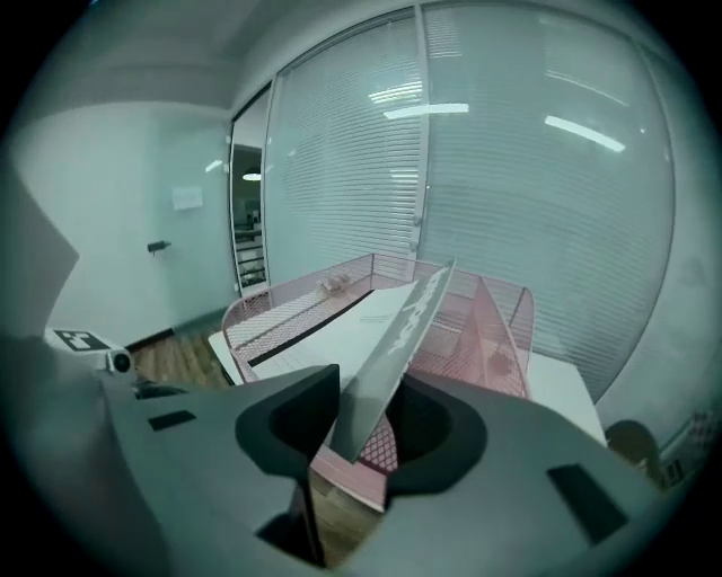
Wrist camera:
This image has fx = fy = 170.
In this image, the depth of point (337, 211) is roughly 75.6 centimeters.
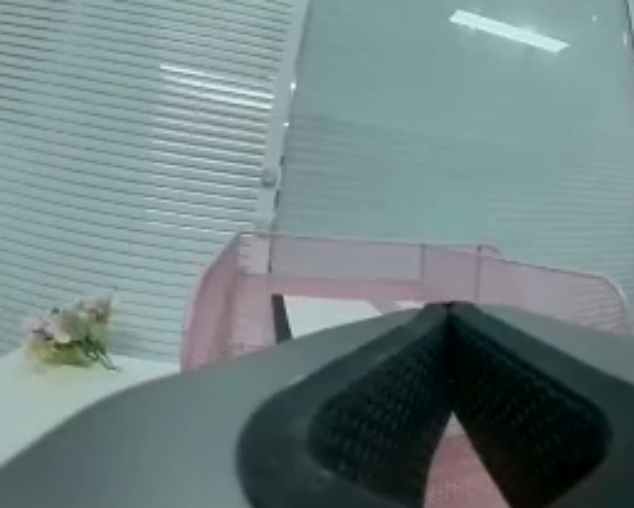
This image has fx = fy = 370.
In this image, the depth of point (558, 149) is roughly 79.0 centimeters.
